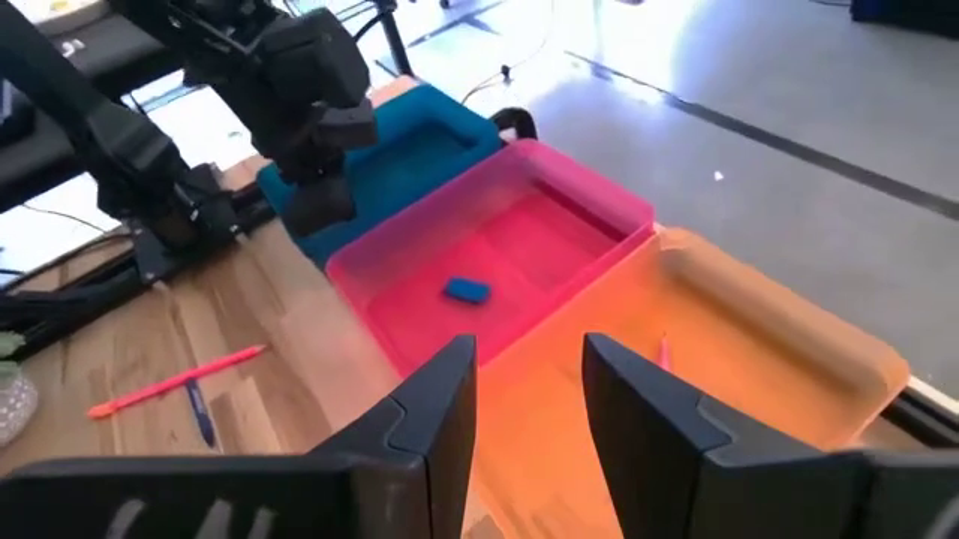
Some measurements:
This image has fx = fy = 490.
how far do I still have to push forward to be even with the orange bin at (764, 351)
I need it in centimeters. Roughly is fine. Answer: 24 centimeters
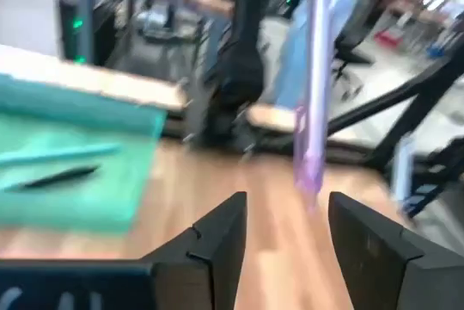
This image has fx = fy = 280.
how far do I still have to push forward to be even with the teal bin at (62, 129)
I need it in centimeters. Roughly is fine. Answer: 29 centimeters
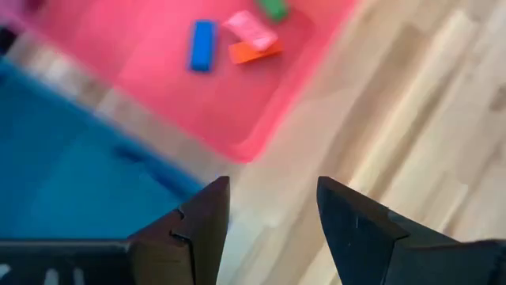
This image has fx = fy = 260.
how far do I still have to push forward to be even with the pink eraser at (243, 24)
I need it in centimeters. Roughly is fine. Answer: 18 centimeters
